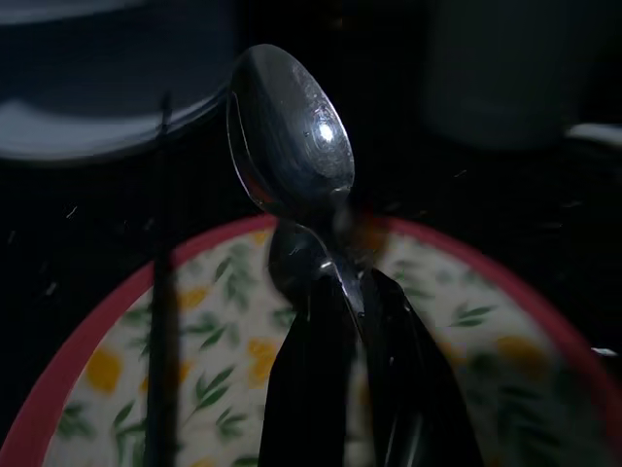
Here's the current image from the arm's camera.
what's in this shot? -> A dim view of a shiny metal spoon at the black gripper fingers, above a plate with a leaf and flower print, with other blurry dishes behind.
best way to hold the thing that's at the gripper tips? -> By the handle, bowl end free
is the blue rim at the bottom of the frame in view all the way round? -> The rim is pinkish red, not blue, and the frame cuts it off.
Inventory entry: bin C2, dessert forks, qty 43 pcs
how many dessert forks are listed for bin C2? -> Bin C2 lists 43 pcs of dessert forks.
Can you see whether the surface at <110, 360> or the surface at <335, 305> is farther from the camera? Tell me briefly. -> The surface at <110, 360>, I'd say.
